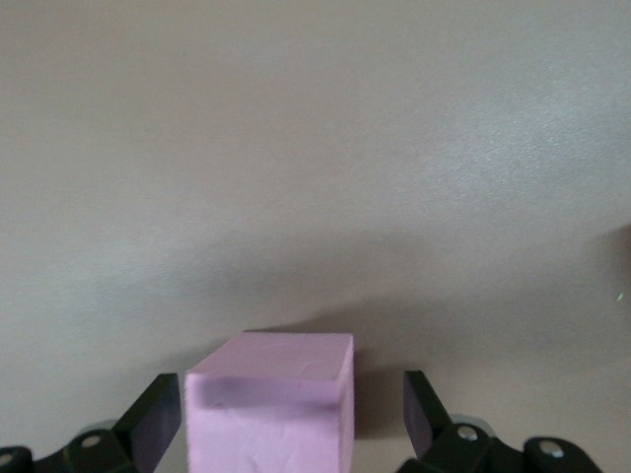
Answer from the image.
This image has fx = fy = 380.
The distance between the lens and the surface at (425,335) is 19.5cm.
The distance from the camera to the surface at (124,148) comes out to 21.8cm.
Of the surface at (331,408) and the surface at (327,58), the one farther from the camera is the surface at (327,58).
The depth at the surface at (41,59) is 22.5cm.
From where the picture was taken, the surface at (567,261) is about 18.2cm away.
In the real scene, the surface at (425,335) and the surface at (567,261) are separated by 7.7cm, point to point.
